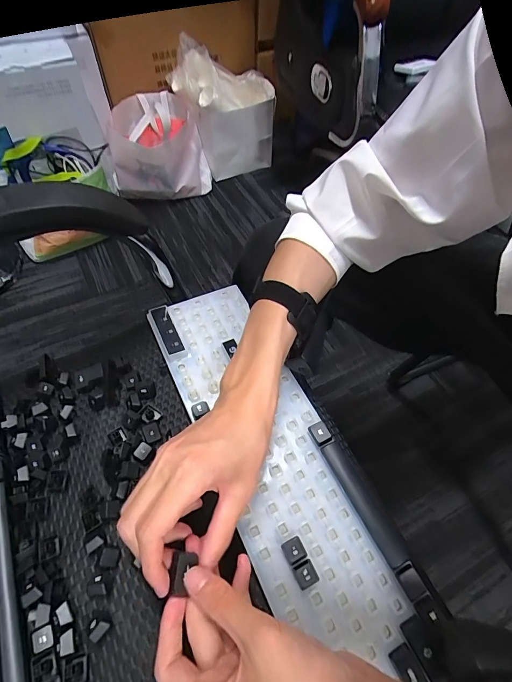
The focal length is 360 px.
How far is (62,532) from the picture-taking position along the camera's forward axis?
336 mm

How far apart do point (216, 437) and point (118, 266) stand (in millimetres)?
1069

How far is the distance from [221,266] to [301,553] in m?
0.926

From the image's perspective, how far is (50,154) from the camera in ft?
3.440

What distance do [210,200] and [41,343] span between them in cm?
73.3

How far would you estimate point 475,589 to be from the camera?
0.705 meters

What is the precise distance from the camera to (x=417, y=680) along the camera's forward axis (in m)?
0.260

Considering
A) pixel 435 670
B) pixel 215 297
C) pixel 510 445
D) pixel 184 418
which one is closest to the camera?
pixel 435 670

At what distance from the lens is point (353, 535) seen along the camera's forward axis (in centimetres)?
32.0

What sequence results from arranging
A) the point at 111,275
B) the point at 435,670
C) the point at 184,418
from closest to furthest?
the point at 435,670 < the point at 184,418 < the point at 111,275

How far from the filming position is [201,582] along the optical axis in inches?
9.39

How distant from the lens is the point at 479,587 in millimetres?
707

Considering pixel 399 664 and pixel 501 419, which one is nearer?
pixel 399 664

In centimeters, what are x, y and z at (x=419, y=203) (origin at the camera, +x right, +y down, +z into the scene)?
(14.4, -12.2, 31.4)

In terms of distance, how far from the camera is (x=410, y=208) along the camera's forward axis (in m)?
0.315

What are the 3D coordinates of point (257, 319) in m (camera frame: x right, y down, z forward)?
(0.001, -0.021, 0.336)

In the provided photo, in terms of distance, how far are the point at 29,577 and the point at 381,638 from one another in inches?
11.62

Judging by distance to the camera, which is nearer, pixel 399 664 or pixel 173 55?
pixel 399 664

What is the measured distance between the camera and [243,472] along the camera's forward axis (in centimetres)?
27.0

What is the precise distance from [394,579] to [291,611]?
0.299 ft

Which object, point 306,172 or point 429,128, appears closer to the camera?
point 429,128

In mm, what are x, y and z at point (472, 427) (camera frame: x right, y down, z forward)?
(533, 213, 878)

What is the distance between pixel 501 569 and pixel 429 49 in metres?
1.080
